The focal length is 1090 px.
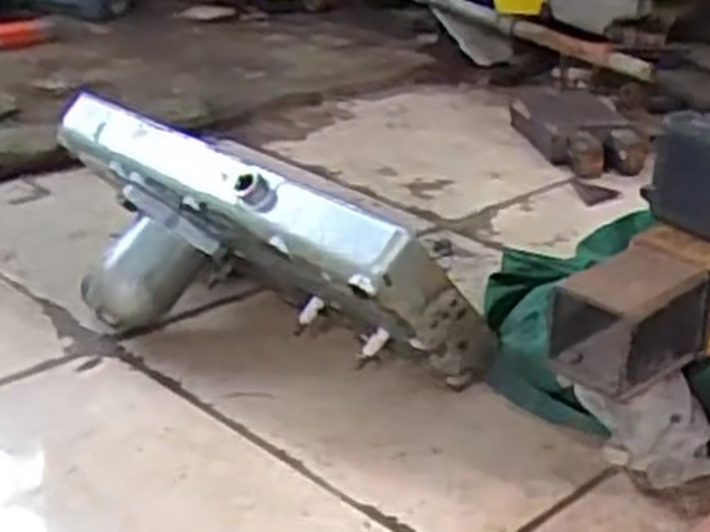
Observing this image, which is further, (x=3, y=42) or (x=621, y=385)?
(x=3, y=42)

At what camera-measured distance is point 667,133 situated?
725 millimetres

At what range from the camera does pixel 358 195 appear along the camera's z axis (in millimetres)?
1281

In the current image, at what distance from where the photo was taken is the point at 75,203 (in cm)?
117.8

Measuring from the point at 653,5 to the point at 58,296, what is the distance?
946 millimetres

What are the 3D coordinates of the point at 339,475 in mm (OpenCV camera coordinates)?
(-10, 146, 770)

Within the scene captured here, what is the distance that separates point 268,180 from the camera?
0.824 metres

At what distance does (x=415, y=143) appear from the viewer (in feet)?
4.590

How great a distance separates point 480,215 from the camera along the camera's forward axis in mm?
1209

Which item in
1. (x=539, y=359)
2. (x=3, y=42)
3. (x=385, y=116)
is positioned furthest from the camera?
(x=3, y=42)

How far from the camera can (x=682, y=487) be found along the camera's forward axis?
738mm

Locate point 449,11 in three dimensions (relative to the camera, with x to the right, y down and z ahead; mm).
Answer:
(145, -390, 1674)

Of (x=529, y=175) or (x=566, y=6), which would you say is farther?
(x=566, y=6)

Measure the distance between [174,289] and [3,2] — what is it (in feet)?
3.782

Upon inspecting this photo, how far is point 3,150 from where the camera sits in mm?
1249

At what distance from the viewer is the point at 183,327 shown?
96.3cm

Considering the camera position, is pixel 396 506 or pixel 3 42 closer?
pixel 396 506

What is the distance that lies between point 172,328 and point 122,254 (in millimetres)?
88

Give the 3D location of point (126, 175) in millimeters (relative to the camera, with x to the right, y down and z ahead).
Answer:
(-185, -74, 932)

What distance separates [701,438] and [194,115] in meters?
0.908

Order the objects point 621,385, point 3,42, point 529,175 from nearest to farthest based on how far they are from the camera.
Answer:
point 621,385 < point 529,175 < point 3,42

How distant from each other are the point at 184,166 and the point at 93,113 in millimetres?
125

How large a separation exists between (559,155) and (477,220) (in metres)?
0.209
